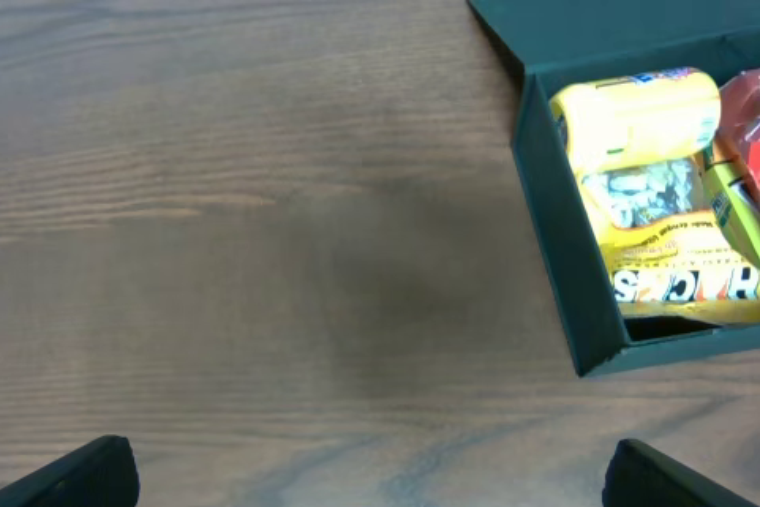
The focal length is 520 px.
**If we only count the gripper's forward direction, how far is the container at (x=561, y=237) from the fingertips?
A. 229 mm B. 377 mm**
A

**sideways move needed to align with the container at (x=561, y=237)?
A. right by 122 mm B. left by 122 mm**
A

